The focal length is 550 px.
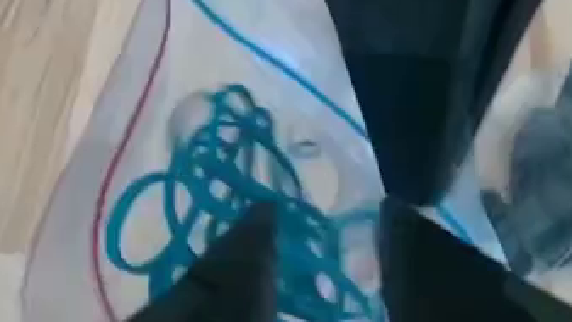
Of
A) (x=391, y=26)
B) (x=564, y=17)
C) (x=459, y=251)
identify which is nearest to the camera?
(x=459, y=251)

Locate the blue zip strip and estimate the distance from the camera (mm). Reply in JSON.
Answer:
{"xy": [279, 63], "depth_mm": 364}

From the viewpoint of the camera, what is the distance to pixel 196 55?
353mm

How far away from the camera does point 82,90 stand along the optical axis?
13.04 inches

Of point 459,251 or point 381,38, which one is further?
point 381,38

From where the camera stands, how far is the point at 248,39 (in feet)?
1.193

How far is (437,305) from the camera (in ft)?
0.255

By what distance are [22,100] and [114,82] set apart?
5.4cm

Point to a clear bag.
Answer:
(165,127)

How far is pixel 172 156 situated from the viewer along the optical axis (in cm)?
33.3

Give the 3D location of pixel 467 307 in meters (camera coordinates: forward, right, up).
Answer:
(0.068, 0.022, -0.018)

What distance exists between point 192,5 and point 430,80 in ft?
0.903

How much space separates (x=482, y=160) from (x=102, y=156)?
247 mm

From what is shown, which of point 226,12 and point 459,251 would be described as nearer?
point 459,251

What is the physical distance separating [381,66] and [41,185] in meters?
0.252

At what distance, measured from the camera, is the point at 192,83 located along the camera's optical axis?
0.347m

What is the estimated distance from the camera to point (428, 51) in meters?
0.114

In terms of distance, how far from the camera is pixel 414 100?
0.120 metres

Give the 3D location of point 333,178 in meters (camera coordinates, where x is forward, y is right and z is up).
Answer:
(0.350, 0.030, -0.011)
